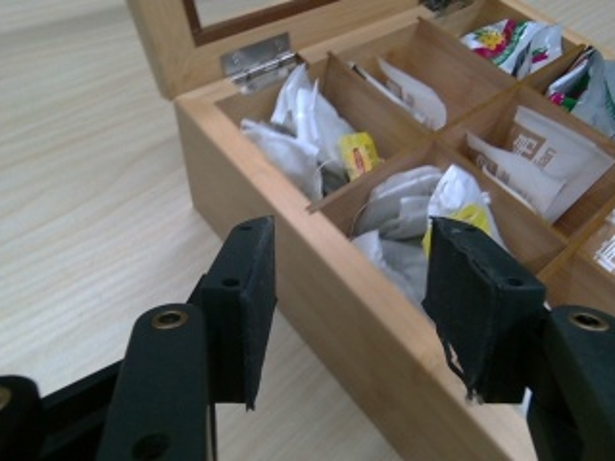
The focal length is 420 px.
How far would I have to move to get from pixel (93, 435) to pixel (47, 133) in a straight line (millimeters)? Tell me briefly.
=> Close to 255 millimetres.
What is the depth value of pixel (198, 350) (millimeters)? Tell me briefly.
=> Looks like 62 millimetres.
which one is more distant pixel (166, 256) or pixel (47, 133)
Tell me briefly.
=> Pixel (47, 133), it's more distant.
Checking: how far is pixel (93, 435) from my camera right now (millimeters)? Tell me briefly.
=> Its depth is about 62 millimetres.
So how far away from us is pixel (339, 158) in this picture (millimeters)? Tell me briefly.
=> It's 178 millimetres away.
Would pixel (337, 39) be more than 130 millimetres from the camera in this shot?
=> yes
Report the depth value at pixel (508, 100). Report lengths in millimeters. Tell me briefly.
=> Its depth is about 208 millimetres.
